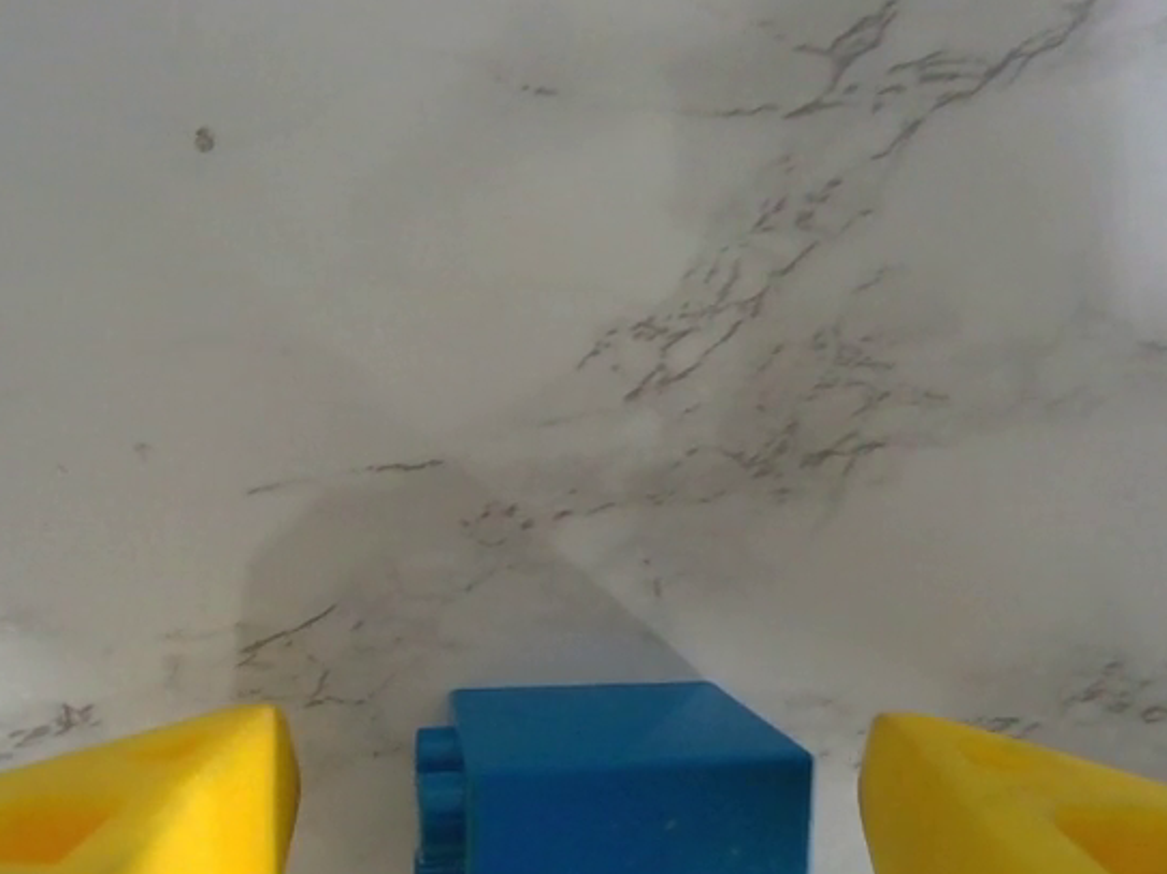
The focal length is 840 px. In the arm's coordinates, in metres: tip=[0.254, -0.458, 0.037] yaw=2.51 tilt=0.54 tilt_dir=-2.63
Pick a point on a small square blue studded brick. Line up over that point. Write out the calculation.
Small square blue studded brick: pixel (613, 853)
Where the gripper would land: (579, 752)
Offset right in the picture ≈ 0.001 m
Offset up in the picture ≈ -0.008 m
Picture right, in the arm's axes = (cos(yaw), sin(yaw)) = (cos(2.51), sin(2.51)) = (-0.807, 0.590)
Picture up, in the arm's axes = (-sin(yaw), cos(yaw)) = (-0.590, -0.807)
Move = offset right × picture right + offset up × picture up = 0.001 × (-0.807, 0.590) + (-0.008) × (-0.590, -0.807) = (0.004, 0.007) m
Goal = tip + move = (0.254, -0.458) + (0.004, 0.007) = (0.258, -0.451) m
Length of the move = √(0.004² + 0.007²) = 0.008 m
Lined up to begin with (within 0.02 m)? 0.008 < 0.02, so yes
